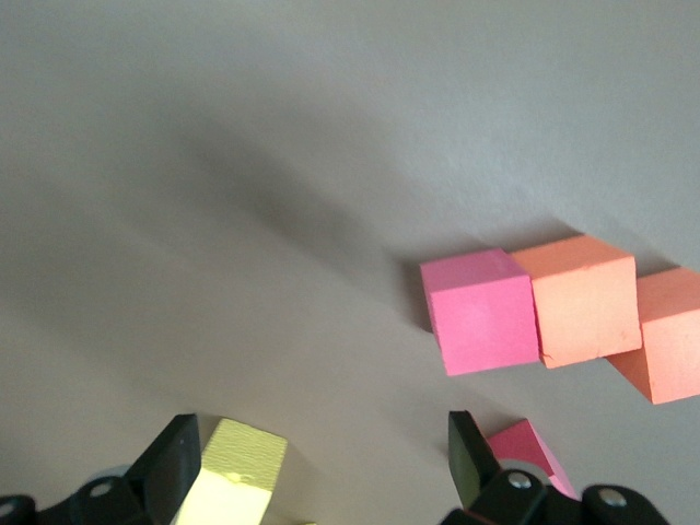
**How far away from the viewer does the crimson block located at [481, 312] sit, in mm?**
256 millimeters

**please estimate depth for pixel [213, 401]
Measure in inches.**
14.0 inches

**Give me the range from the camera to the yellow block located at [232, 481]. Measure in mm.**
309 millimeters

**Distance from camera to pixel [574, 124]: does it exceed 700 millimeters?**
no

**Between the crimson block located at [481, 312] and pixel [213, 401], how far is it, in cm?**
23.6 centimeters

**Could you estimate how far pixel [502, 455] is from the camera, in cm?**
32.6 centimeters

